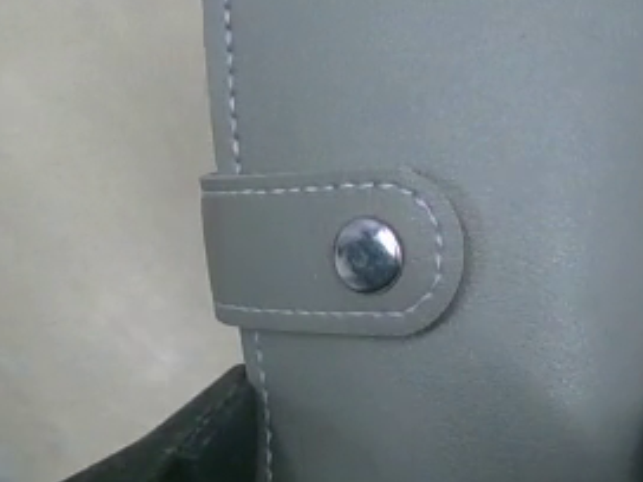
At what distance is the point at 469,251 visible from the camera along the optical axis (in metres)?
0.112

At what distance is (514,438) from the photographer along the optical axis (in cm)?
11.1

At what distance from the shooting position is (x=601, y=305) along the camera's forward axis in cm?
11.1

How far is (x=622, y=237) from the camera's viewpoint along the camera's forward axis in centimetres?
11.2

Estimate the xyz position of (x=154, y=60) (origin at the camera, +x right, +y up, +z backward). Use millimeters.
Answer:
(-38, 42, -227)

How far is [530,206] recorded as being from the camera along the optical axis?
4.35 inches

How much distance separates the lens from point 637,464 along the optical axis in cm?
11.6

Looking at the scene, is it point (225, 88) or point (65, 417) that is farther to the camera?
point (65, 417)

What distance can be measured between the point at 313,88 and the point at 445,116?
18 millimetres

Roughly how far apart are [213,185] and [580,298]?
0.050 meters

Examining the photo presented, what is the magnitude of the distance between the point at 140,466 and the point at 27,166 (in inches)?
5.64

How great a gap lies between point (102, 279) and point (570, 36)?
5.82 inches

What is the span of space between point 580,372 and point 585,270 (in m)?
0.013

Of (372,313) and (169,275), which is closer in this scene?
(372,313)

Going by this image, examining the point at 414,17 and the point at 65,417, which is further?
the point at 65,417

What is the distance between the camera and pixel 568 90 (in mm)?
110

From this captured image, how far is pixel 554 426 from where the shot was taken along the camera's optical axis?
111mm

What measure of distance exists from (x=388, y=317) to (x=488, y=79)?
3.1 cm

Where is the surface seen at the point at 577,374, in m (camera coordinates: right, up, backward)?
(0.032, -0.016, -0.111)

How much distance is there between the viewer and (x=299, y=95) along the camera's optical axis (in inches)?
4.71

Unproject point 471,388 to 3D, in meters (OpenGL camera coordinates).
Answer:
(0.018, -0.018, -0.112)
